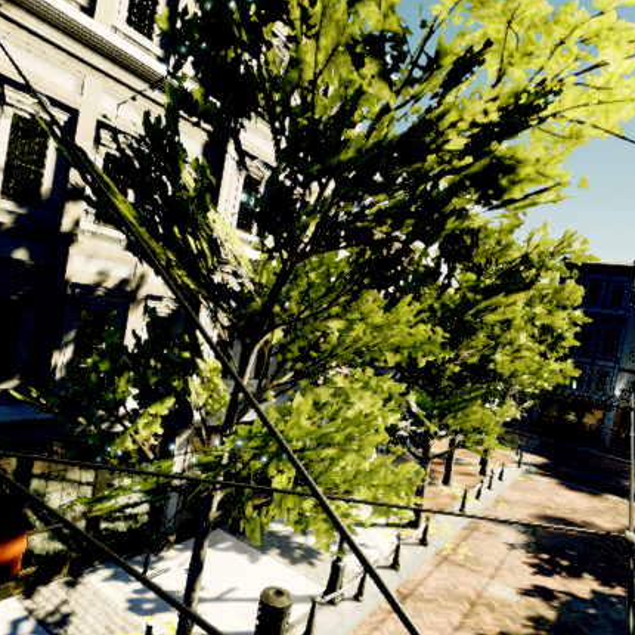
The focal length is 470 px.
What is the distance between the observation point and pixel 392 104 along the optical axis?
5.81 meters

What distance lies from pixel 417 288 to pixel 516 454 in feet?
65.0

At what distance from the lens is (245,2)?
19.7ft

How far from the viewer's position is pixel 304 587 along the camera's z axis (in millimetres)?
10614

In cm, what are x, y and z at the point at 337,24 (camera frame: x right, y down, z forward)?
(23, -336, 552)

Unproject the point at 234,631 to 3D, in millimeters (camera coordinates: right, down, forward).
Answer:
(-1570, 5936, 8769)

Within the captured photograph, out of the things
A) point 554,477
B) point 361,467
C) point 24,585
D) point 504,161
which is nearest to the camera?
point 504,161

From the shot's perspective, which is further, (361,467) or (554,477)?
(554,477)

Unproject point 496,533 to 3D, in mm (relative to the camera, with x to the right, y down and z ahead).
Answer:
(6138, 7411, 15946)

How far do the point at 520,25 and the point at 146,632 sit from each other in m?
8.08

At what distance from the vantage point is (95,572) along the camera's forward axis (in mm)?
9840

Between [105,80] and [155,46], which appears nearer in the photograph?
[105,80]

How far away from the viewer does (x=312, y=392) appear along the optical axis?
7455 millimetres

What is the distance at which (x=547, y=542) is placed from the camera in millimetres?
15937

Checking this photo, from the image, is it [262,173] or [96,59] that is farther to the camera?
[262,173]

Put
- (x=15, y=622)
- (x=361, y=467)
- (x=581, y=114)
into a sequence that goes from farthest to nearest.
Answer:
(x=15, y=622), (x=361, y=467), (x=581, y=114)

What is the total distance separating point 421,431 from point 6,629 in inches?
798

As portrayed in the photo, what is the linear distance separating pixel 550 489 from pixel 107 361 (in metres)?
22.8

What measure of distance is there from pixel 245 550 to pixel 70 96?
1059cm

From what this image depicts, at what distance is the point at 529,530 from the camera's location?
16.7m

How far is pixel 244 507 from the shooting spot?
5.76m

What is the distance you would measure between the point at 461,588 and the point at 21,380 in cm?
1131

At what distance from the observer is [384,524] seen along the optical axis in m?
14.8
